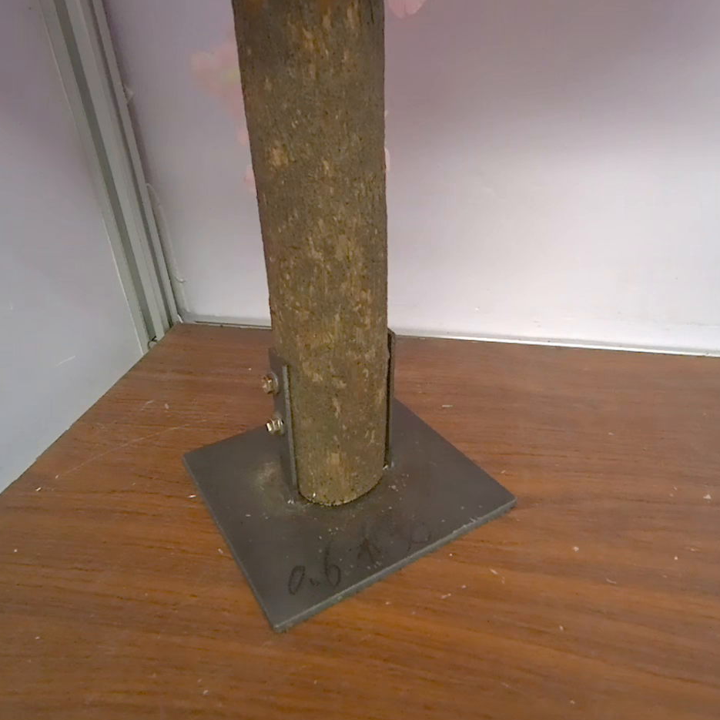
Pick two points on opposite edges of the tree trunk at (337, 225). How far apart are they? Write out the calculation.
True size ≈ 4.8 cm
Opposite edges: (261, 227), (385, 225)
Apparent size = √((385 − 261)² + (227 − 225)²) = 124 px
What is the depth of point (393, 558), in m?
0.242
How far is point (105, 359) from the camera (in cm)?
42.8
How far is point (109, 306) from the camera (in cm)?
43.0
